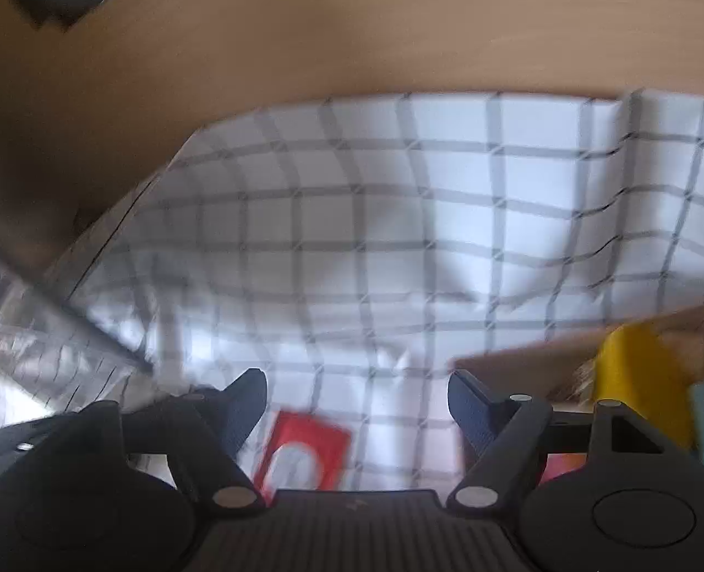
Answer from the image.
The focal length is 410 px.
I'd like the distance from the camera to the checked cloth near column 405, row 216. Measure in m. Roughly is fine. 0.26 m
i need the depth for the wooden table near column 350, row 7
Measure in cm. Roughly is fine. 16 cm
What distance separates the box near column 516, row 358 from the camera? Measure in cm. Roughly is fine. 26 cm
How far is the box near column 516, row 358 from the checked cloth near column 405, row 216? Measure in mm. 122 mm
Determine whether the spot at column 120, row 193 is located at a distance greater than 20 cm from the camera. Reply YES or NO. YES
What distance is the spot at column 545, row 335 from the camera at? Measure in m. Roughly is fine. 0.26 m
